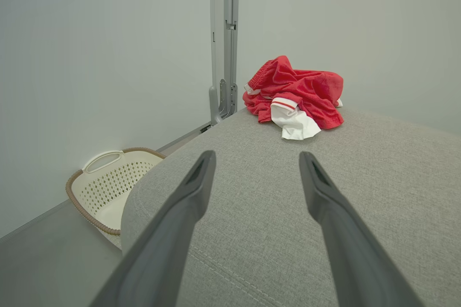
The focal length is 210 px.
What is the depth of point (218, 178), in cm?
28.7
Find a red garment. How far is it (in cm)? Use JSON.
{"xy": [312, 88], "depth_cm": 38.6}
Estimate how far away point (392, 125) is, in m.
0.422
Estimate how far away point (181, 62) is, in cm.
74.7
